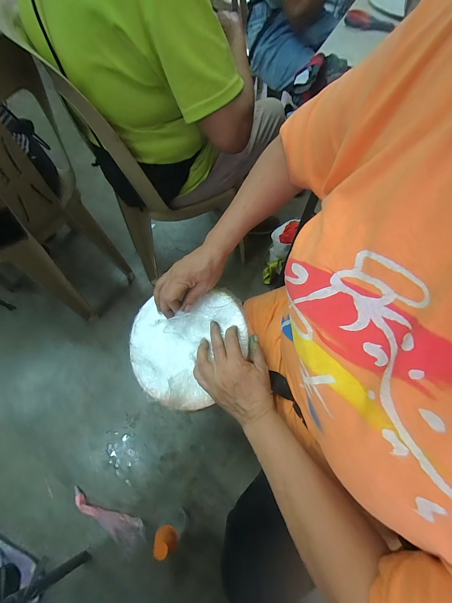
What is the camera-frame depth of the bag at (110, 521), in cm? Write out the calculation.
Edge pixels: (76, 486), (140, 542)
True size parallel to the image plane ≈ 24.7 cm
Size in the image = √((140 − 76)² + (542 − 486)²) = 85 px
Focal length ≈ 250 px
Depth = focal length × true size / size in the image = 250 × 24.7 / 85 = 72.6 cm
